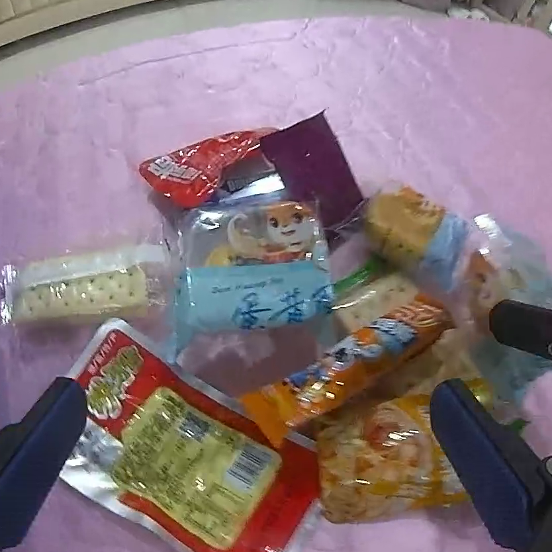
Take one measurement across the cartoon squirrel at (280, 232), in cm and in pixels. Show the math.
Physical span ≈ 4.5 cm
Endpoints: (229, 243), (315, 225)
Apparent span = √((315 - 229)² + (243 - 225)²) = 88 px
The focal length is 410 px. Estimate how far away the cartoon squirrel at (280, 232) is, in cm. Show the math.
Depth = focal length · physical span / apparent span = 410 · 4.5 / 88 = 21.0 cm
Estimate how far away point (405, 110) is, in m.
0.321
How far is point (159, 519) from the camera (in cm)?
15.6
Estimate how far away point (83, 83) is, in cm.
33.0
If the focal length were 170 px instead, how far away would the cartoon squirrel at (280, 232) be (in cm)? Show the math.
Depth = focal length · physical span / apparent span = 170 · 4.5 / 88 = 8.7 cm
